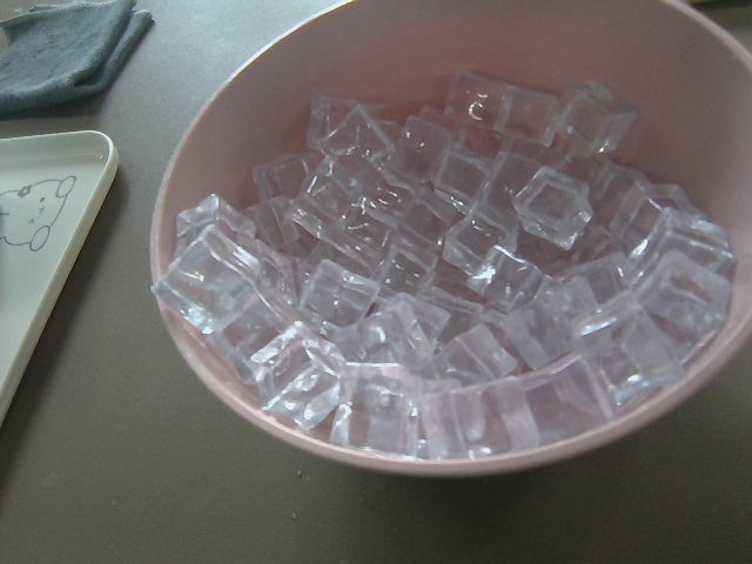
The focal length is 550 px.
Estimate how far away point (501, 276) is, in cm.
20.6
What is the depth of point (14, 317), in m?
0.312
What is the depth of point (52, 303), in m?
0.309
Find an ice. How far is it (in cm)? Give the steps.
Pixel: (552, 206)
Edges: (521, 190), (586, 223)
Apparent size = sqrt((586 - 521)**2 + (223 - 190)**2) = 73 px
Real size ~ 2.8 cm
Distance from the camera = focal length * real size / apparent size = 550 * 2.8 / 73 = 21.1 cm
